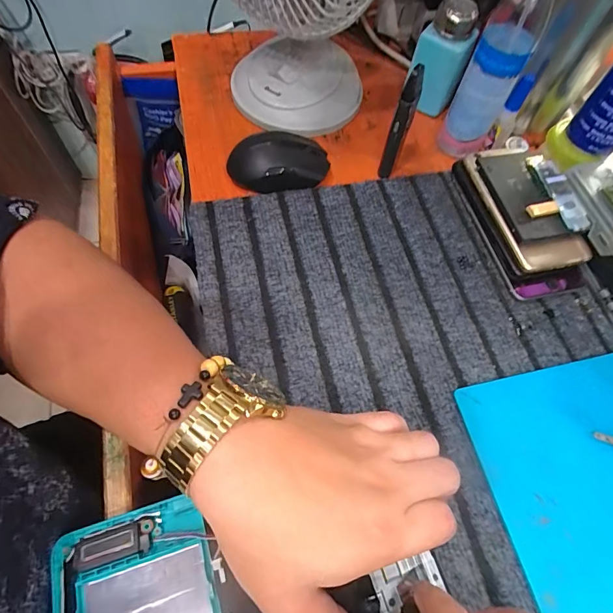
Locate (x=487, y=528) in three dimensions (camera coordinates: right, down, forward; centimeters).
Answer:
(12.6, 15.4, 27.0)

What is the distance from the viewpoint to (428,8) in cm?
49.2

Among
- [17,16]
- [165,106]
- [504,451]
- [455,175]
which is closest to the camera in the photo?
[504,451]

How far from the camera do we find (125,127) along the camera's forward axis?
49.8cm

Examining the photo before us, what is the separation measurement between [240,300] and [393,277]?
14.1cm

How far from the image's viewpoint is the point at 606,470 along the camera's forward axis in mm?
289

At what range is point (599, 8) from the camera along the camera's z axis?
349mm

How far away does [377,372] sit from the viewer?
1.033 feet

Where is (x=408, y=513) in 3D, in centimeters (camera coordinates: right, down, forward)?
(5.5, 11.3, 21.0)

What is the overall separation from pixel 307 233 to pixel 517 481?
268 millimetres

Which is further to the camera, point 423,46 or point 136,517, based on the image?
point 423,46

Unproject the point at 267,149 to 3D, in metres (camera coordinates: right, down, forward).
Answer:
(-0.038, -0.152, 0.377)

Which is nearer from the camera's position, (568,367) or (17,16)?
(568,367)

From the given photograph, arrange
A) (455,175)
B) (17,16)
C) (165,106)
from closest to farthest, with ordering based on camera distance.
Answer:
1. (455,175)
2. (165,106)
3. (17,16)

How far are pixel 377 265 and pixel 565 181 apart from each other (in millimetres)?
194

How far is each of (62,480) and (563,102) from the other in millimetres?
574

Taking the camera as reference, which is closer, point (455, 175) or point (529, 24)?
point (529, 24)

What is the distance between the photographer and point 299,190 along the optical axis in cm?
39.6

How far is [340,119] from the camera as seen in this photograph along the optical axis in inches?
17.75

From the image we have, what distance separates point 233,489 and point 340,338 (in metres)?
0.167

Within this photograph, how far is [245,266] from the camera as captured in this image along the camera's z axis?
1.164ft

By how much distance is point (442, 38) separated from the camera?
41.0 cm

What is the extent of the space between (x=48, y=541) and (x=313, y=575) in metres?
0.176
